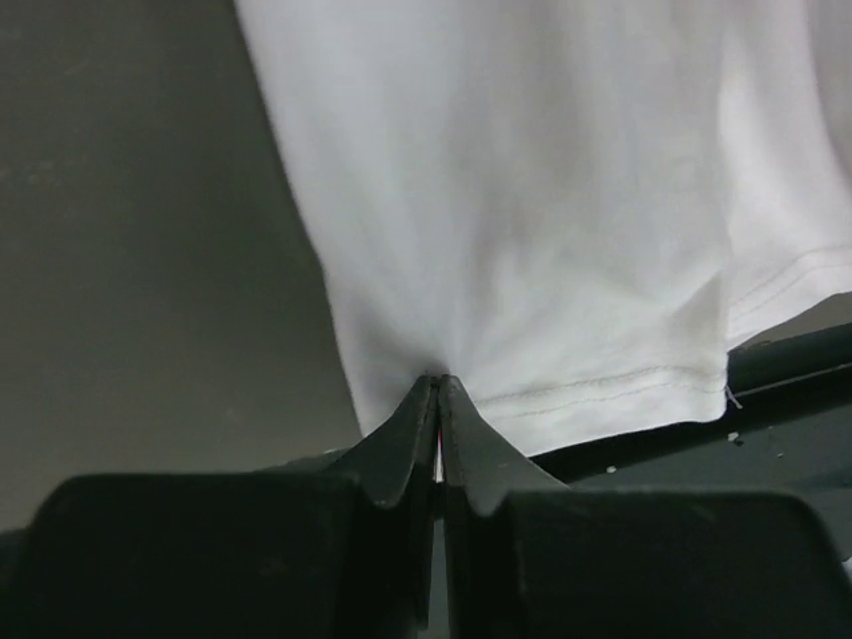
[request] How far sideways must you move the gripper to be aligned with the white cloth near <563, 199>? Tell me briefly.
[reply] 3.3 centimetres right.
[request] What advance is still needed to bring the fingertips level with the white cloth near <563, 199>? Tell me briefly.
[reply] It's 3.0 centimetres.
